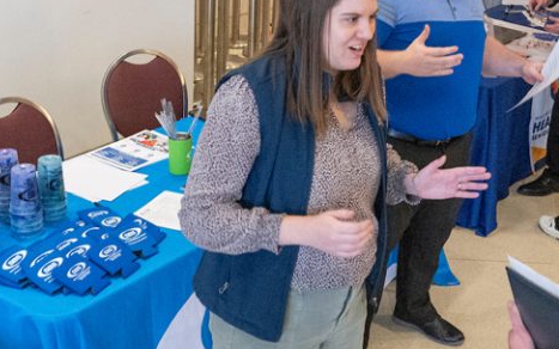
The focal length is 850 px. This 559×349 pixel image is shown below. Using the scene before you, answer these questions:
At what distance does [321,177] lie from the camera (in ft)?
5.88

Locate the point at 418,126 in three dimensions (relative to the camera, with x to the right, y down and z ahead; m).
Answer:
(0.47, -0.17, 2.87)

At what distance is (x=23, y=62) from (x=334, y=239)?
9.42 feet

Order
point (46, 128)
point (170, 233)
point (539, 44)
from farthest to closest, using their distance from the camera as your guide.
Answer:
1. point (539, 44)
2. point (46, 128)
3. point (170, 233)

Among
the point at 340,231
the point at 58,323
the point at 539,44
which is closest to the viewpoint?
the point at 340,231

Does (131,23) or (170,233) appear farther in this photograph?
(131,23)

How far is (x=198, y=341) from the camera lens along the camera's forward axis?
252cm

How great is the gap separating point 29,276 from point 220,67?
3.96m

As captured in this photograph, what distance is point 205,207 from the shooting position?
67.7 inches

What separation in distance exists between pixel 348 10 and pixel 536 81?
1.44 metres

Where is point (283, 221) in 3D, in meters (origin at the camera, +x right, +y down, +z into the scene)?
(0.01, 0.09, 1.70)

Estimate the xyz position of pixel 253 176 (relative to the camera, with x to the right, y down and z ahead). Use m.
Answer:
(-0.05, 0.00, 1.77)

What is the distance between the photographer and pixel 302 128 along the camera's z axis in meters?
1.74

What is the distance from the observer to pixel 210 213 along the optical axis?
172cm

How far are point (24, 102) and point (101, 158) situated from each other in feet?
1.25

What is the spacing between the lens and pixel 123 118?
3585mm

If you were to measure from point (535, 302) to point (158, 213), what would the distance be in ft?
4.41

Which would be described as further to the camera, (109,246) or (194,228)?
(109,246)

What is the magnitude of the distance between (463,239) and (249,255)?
262 centimetres

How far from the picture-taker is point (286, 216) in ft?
5.61

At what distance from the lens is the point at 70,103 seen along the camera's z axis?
4400 millimetres

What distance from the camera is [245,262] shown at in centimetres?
182

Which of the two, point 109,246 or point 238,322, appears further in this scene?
point 109,246
